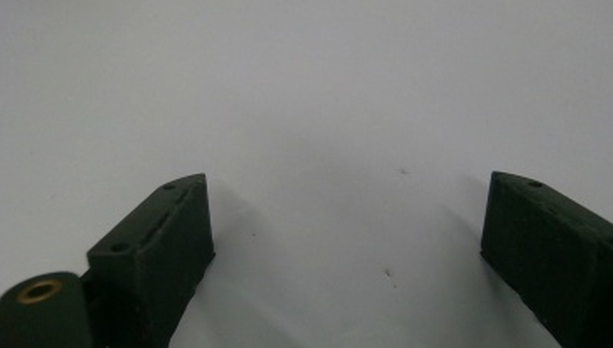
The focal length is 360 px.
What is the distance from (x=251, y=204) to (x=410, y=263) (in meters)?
0.052

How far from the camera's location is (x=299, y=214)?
0.114m

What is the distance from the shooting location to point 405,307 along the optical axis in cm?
10.2

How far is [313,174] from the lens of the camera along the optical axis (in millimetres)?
120

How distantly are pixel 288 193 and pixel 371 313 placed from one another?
4.4cm

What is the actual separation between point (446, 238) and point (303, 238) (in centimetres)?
4.4

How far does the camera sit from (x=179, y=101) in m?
0.134

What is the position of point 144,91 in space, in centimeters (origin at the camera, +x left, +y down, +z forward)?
(6.0, -3.1, 13.6)

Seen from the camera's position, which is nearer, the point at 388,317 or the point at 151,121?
the point at 388,317

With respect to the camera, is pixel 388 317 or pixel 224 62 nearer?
pixel 388 317

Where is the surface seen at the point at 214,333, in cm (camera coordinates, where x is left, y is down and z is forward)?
(2.5, 4.3, 10.0)

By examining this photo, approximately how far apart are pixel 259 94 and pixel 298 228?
54 millimetres

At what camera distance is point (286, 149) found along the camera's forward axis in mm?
125

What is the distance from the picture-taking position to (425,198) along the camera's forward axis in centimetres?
11.6

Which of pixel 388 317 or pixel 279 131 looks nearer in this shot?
pixel 388 317

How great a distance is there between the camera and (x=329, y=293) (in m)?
0.104

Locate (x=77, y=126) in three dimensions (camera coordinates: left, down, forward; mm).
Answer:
(81, -17, 130)

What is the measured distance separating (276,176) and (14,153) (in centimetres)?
9.0

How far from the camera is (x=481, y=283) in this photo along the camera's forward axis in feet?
0.343

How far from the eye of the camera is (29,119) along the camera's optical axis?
0.430ft

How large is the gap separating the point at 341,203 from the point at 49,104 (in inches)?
4.42
